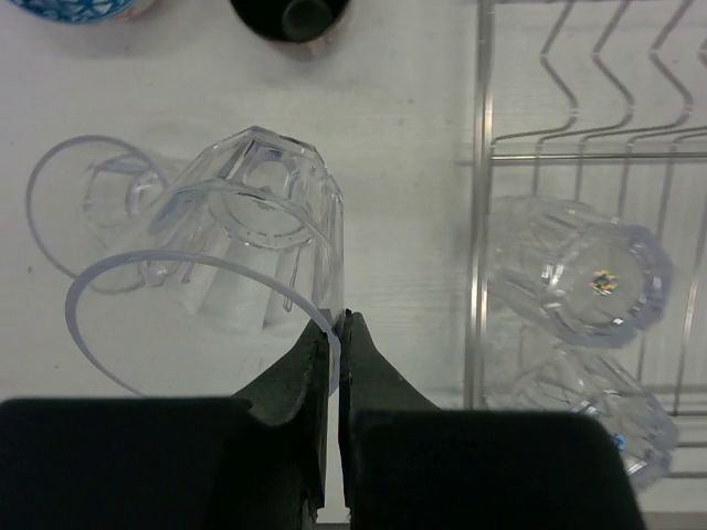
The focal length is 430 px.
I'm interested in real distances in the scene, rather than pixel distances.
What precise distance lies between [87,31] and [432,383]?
360 millimetres

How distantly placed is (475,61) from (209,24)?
18.5cm

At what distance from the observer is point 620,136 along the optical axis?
30.5 cm

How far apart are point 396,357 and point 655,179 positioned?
23.4 cm

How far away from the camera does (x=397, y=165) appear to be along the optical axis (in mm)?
312

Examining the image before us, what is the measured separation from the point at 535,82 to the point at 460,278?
0.15m

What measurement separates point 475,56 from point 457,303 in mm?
177

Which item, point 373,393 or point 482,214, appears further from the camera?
point 482,214

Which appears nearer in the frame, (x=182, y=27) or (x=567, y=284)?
(x=567, y=284)

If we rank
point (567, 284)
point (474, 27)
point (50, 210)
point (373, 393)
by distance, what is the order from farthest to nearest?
point (50, 210) → point (474, 27) → point (567, 284) → point (373, 393)

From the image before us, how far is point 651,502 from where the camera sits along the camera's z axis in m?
0.37

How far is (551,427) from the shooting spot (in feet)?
0.12

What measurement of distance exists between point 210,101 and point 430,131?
0.16m

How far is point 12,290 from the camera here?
33.4 centimetres

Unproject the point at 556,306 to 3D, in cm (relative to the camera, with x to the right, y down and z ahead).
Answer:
(9.8, 1.9, 21.6)

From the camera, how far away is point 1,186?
0.32m

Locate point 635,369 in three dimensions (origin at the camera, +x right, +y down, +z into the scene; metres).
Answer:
(0.221, 0.081, 0.342)

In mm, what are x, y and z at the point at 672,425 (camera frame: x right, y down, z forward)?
(168, 85, 230)

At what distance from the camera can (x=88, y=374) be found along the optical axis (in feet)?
1.14

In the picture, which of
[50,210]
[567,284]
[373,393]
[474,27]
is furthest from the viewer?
[50,210]

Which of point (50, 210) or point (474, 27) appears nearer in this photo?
point (474, 27)

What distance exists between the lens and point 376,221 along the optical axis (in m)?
0.32

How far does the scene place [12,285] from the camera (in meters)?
0.33
